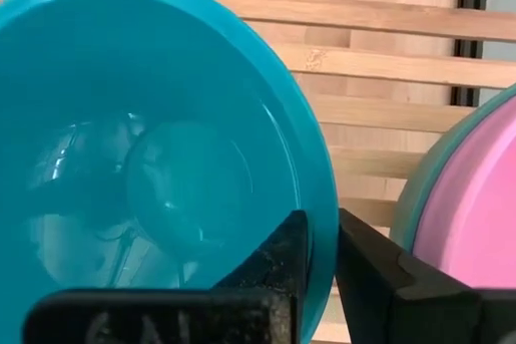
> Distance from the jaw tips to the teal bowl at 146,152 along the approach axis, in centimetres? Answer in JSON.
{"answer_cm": 3.4}
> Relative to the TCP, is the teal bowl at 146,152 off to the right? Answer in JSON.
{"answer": false}
